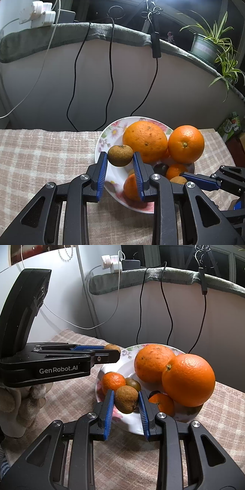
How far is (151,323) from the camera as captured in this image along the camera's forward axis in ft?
1.137

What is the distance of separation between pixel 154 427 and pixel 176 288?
310 mm

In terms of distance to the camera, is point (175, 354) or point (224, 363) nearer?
point (175, 354)

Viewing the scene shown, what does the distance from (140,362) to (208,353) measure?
25.2 centimetres

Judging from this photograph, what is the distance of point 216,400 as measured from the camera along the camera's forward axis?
0.150 meters

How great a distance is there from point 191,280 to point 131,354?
0.235 m

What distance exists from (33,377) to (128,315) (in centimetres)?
38.5

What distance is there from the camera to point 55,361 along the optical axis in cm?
7.6

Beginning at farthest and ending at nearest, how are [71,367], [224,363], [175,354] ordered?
[224,363] → [175,354] → [71,367]

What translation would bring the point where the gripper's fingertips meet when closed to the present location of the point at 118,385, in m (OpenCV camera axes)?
(-0.009, -0.009, 0.019)

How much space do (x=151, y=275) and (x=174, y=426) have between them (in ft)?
1.083

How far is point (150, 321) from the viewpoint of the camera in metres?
0.346

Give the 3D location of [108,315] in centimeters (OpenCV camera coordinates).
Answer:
(-6.4, -22.3, 46.1)

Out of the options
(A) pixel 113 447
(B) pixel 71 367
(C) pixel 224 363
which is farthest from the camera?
(C) pixel 224 363

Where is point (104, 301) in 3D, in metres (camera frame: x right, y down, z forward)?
(-0.075, -0.270, 0.416)

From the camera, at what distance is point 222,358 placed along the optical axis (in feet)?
0.807

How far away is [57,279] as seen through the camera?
0.317 metres

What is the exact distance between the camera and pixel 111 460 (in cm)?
12.1

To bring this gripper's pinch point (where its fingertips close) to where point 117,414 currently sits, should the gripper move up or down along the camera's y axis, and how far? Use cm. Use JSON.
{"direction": "down", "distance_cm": 3.0}

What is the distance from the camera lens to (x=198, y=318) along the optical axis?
0.237m

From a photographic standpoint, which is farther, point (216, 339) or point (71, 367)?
point (216, 339)

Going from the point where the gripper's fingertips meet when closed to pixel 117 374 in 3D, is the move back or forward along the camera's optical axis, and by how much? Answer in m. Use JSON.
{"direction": "forward", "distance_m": 0.028}

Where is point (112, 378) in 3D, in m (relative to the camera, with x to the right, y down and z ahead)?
(-0.014, 0.014, 0.152)

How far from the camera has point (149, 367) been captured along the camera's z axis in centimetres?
16.0

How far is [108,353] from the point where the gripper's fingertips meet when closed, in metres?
0.059

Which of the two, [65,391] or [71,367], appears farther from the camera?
[65,391]

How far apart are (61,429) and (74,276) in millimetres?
561
